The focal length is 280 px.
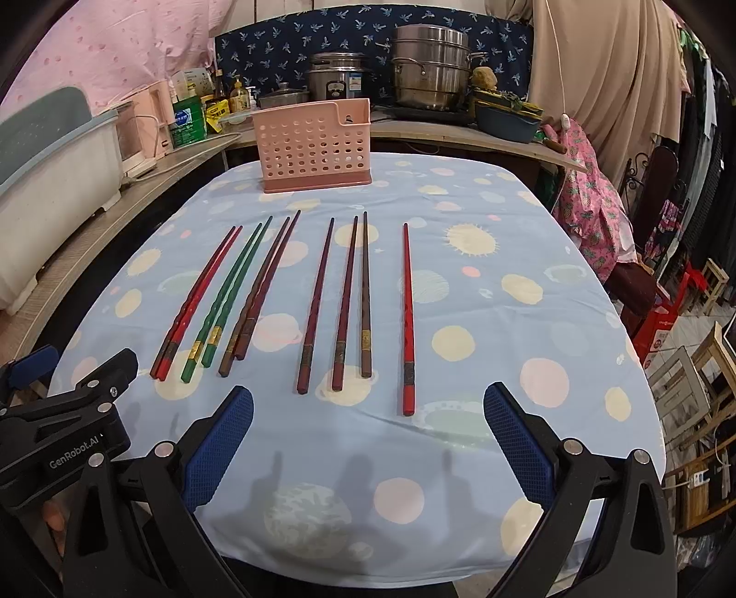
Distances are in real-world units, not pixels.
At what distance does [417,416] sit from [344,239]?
0.219 meters

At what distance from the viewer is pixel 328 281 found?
0.274 m

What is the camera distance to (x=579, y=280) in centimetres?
27.2

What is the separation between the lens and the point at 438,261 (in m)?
0.291

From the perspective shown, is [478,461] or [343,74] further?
[343,74]

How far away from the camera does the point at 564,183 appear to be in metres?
0.753

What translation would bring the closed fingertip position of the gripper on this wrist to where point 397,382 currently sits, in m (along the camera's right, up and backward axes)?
(0.019, -0.016, -0.069)

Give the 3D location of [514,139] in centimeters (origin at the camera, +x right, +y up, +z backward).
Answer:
(45.6, 53.7, -69.9)

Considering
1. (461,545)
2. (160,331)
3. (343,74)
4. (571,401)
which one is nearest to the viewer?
(461,545)

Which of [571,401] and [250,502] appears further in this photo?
[571,401]

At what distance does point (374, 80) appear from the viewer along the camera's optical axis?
3.159 feet

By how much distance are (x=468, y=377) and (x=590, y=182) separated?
1005 mm

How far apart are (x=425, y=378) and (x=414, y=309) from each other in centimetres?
6.8

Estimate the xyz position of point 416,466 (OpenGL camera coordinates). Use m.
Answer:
(0.029, -0.097, -0.155)

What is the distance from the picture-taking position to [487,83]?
0.733m

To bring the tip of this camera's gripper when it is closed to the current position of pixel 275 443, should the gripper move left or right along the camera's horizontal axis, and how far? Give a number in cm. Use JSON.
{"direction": "left", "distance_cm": 6.3}

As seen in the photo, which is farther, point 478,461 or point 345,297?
point 345,297

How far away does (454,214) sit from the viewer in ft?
1.192

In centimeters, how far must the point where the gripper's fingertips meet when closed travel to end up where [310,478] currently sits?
7.9

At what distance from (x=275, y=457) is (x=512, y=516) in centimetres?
15.5

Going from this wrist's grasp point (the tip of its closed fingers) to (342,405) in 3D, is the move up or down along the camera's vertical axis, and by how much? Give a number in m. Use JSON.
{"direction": "down", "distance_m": 0.029}

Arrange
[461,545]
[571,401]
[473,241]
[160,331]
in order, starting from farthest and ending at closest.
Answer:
[473,241], [160,331], [571,401], [461,545]

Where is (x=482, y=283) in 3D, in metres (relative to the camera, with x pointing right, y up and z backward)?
(0.112, 0.025, -0.268)

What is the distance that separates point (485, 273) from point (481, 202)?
0.602ft

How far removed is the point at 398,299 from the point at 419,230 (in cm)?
12.2

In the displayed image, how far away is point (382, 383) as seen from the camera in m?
0.198

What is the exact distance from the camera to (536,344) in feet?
0.702
